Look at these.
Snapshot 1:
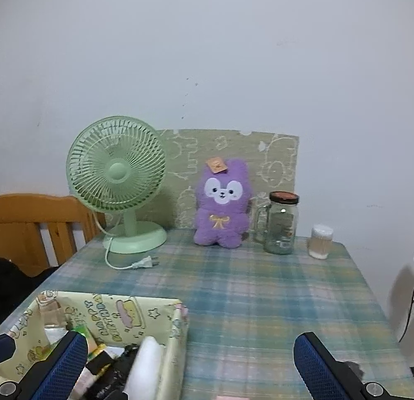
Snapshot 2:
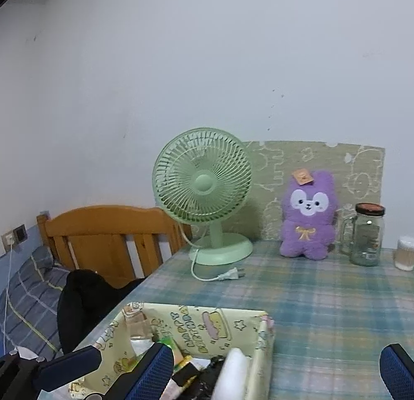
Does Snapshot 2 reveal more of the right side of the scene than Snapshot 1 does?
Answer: no
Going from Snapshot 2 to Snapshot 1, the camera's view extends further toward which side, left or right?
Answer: right
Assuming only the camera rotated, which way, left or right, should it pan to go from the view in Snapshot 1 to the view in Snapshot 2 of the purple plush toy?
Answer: left
